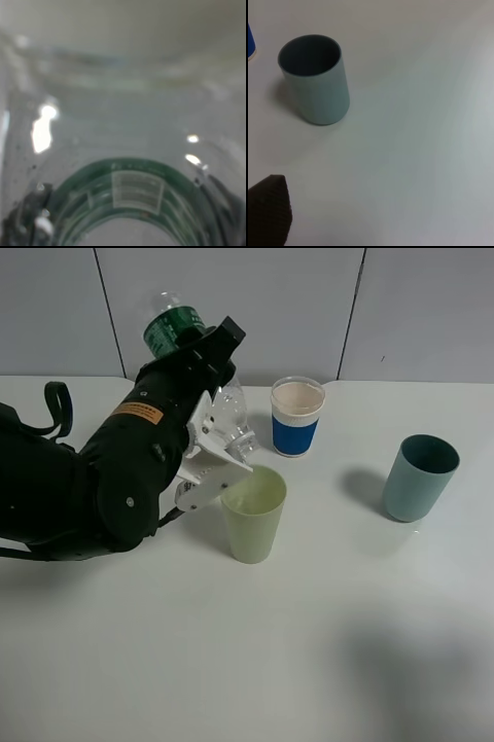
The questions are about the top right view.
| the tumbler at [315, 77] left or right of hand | Left. |
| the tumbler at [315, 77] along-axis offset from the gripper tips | 8.1 inches. |
